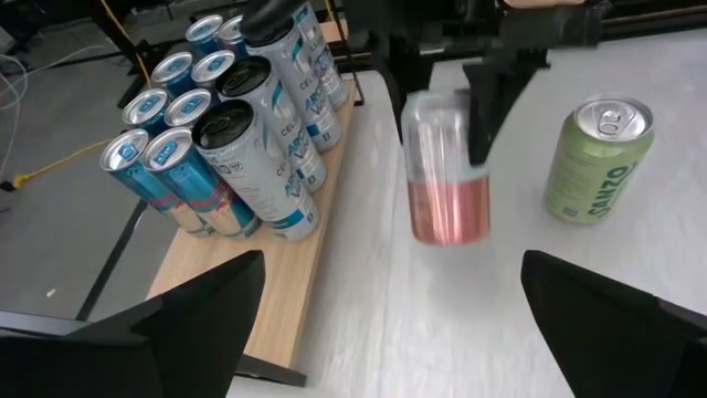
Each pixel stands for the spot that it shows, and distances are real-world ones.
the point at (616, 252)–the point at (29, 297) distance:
231.0 centimetres
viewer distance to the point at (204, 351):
7.5 centimetres
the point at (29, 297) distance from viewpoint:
169.9 centimetres
